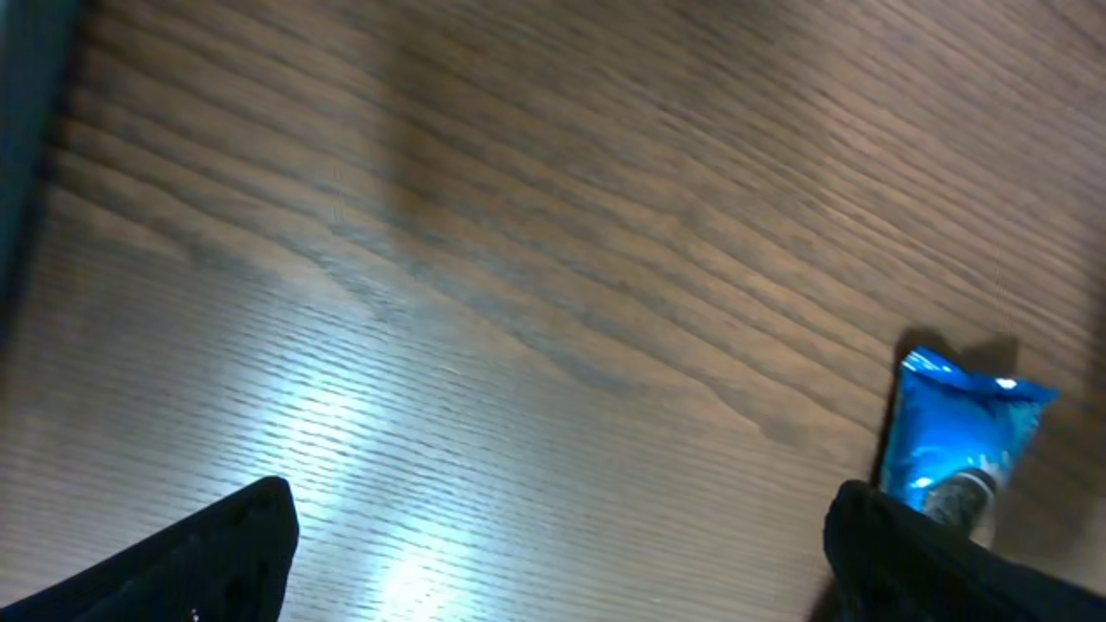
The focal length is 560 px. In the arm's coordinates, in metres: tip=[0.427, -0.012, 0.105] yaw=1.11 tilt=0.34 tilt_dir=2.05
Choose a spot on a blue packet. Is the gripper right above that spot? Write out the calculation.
Blue packet: at (965, 420)
Spot straight below the gripper: (491, 347)
Offset right in the picture ≈ 0.188 m
Offset up in the picture ≈ -0.032 m
Picture right, in the arm's axes = (cos(yaw), sin(yaw)) = (cos(1.11), sin(1.11)) = (0.445, 0.896)
Picture up, in the arm's axes = (-sin(yaw), cos(yaw)) = (-0.896, 0.445)
Move = offset right × picture right + offset up × picture up = 0.188 × (0.445, 0.896) + (-0.032) × (-0.896, 0.445) = (0.112, 0.154) m
Goal = tip + move = (0.427, -0.012) + (0.112, 0.154) = (0.539, 0.142) m
Distance to move = √(0.112² + 0.154²) = 0.190 m
Lined up (within 0.02 m)? 0.190 ≥ 0.02, so no
